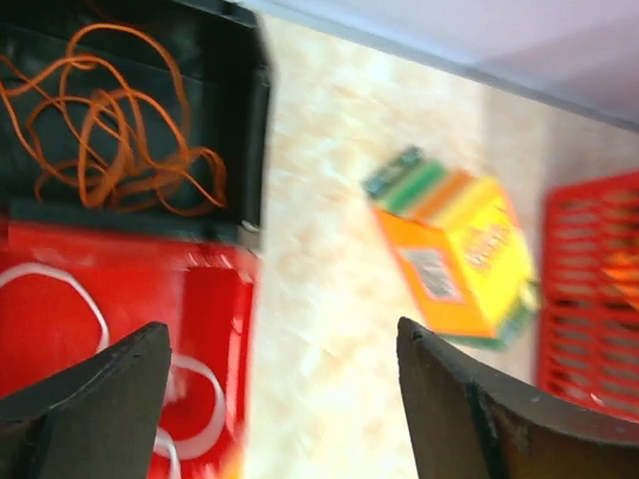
**Question:** The red basket located at (x=597, y=316) would fall on which page of a book spread, right or left, if the image is printed as-is?
**Answer:** right

**Question:** In photo terms, if a rope tied to the red basket located at (x=597, y=316) is pulled leftwards, does the red basket located at (x=597, y=316) move toward the centre or away from the centre?
**Answer:** toward the centre

